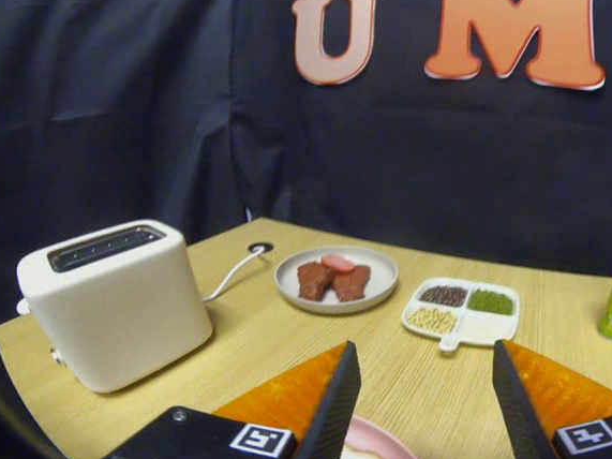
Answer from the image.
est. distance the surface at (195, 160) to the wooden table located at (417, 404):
105.3 cm
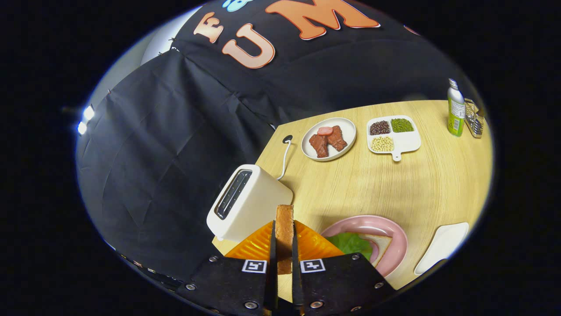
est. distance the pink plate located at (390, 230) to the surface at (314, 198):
22.8 cm
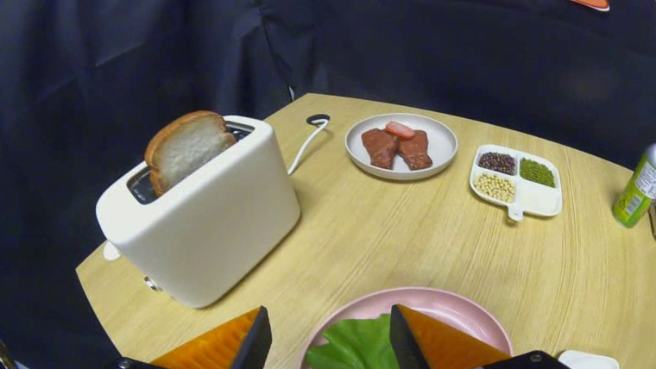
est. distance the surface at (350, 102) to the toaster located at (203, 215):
59.8 cm
